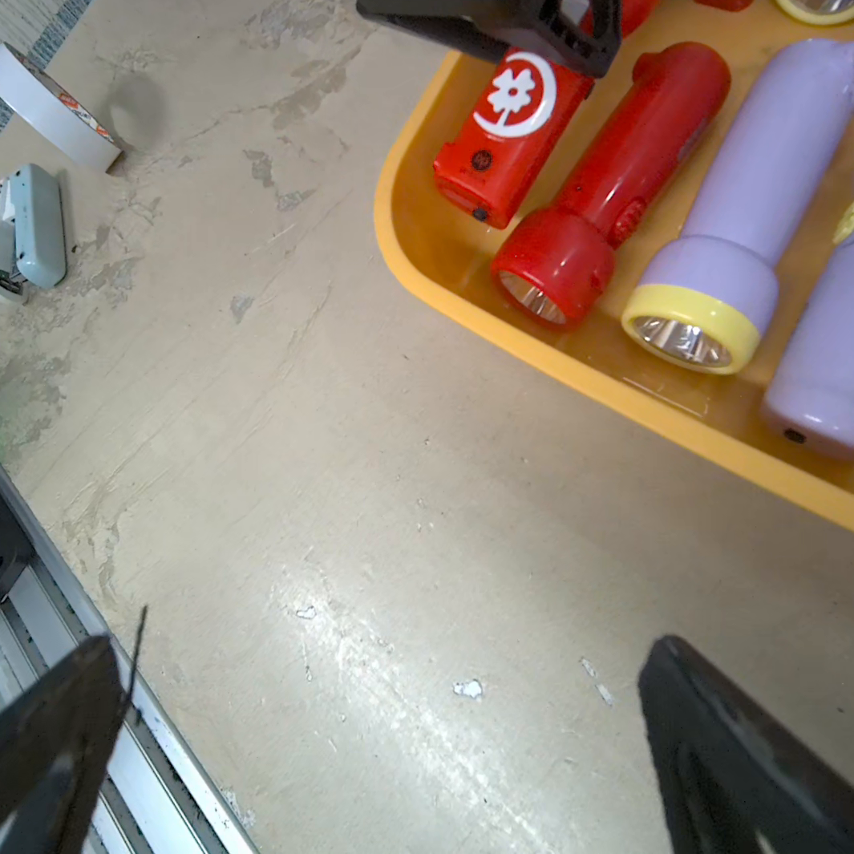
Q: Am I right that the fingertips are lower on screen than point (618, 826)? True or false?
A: false
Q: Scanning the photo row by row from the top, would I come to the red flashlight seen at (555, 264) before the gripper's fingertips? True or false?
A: true
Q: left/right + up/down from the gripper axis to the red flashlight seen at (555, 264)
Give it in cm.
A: 6.9 cm right, 2.4 cm up
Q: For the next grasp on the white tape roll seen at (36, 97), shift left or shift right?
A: left
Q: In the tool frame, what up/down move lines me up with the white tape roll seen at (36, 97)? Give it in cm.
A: 7.8 cm up
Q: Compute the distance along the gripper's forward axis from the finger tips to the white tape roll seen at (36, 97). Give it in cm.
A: roughly 35.4 cm
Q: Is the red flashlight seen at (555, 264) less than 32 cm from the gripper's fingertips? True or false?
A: true
